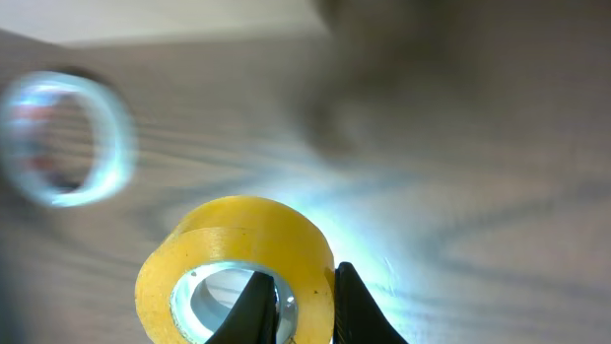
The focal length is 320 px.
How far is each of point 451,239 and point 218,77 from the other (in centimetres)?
18.0

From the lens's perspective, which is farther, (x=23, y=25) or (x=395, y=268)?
(x=23, y=25)

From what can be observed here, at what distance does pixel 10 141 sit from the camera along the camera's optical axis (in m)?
0.244

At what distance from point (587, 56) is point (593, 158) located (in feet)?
0.180

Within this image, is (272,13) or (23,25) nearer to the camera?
(272,13)

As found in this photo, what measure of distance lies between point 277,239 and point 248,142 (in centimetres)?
13.5

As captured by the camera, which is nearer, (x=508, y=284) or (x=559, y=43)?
(x=559, y=43)

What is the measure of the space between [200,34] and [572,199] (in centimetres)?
24.4

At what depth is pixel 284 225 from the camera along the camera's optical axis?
0.090 m

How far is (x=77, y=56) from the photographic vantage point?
0.225 metres

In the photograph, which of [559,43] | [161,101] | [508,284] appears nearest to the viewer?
[559,43]

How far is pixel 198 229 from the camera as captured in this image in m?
0.086

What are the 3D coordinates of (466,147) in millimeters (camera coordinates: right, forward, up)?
(94, 188, 14)

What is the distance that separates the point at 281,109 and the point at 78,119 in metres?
0.154

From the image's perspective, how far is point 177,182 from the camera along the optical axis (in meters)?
0.224

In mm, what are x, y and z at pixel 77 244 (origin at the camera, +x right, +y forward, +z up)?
(-179, 246, -57)

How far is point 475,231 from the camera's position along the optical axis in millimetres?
193

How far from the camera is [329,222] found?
0.208m

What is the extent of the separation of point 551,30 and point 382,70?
0.295ft

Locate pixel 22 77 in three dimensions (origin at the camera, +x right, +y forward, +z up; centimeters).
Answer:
(-21.2, 23.5, 7.1)

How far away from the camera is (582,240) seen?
18.3 cm

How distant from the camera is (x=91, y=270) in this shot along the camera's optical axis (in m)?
0.247

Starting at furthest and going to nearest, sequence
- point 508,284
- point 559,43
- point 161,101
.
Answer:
point 161,101 → point 508,284 → point 559,43
